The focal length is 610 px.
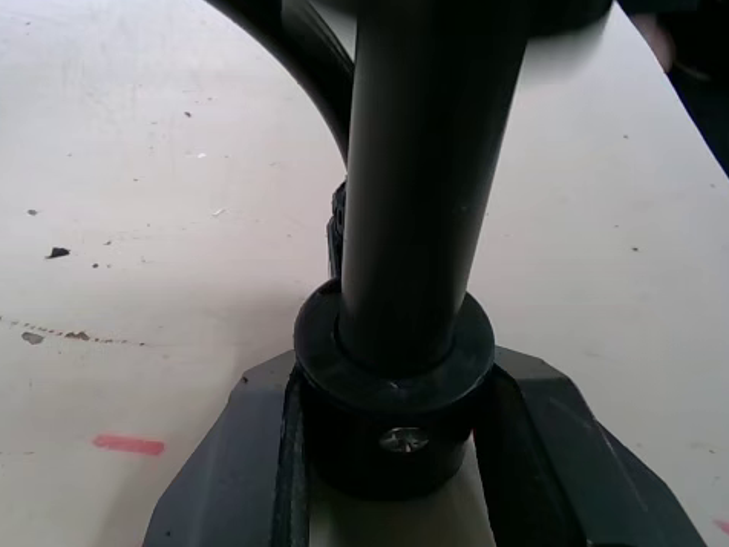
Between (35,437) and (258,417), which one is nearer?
(258,417)

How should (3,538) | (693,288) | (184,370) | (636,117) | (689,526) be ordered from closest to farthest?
(689,526) < (3,538) < (184,370) < (693,288) < (636,117)

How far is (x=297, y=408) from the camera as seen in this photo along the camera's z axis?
0.08m

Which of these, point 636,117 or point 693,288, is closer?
point 693,288

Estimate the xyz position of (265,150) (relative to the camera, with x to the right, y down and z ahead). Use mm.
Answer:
(-26, -32, 162)

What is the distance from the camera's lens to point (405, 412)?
7.4cm

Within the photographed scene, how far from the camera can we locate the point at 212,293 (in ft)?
0.40

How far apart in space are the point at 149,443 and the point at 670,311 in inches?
4.26

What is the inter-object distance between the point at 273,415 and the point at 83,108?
0.14 meters

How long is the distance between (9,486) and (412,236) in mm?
74

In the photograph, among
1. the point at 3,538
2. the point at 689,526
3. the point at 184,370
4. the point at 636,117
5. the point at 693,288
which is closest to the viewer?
the point at 689,526

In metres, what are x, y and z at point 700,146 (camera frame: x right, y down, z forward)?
(0.099, -0.037, 0.185)

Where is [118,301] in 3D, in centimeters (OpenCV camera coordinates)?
(-4.9, 0.6, 11.8)

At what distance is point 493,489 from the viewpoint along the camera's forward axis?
8.0 cm

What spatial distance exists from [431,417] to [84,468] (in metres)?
0.06

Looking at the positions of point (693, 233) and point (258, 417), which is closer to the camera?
point (258, 417)

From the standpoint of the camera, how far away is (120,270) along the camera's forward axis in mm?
124

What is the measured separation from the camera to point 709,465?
105 mm

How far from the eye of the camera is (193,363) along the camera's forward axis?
0.357 ft

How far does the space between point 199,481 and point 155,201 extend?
9.4 cm

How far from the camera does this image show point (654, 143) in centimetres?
18.3

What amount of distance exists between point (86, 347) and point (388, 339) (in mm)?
65

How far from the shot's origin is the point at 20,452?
0.306ft
